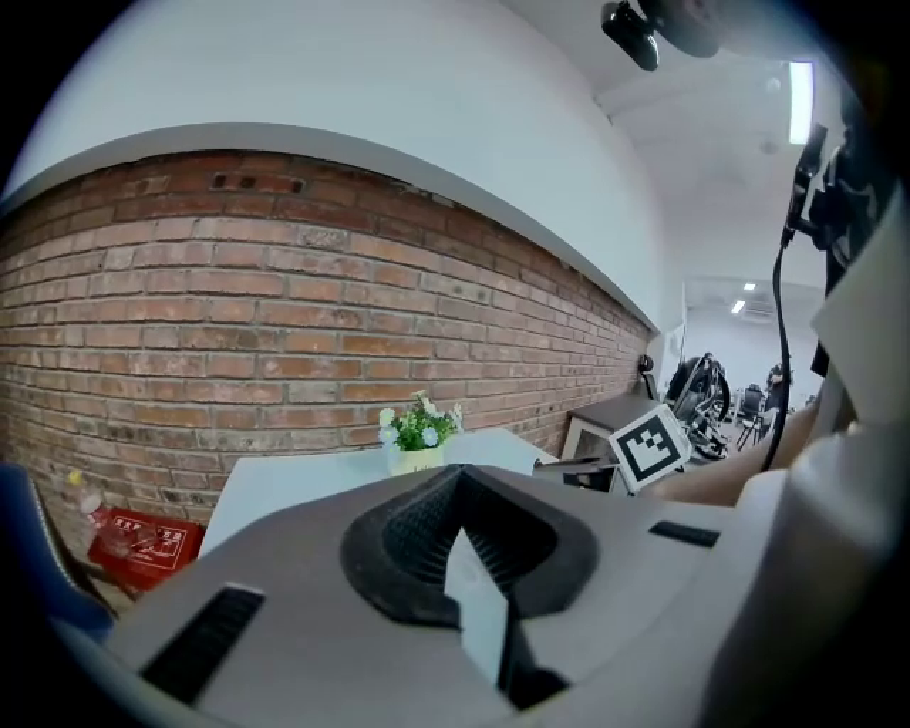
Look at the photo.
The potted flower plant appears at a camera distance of 16.0 inches.
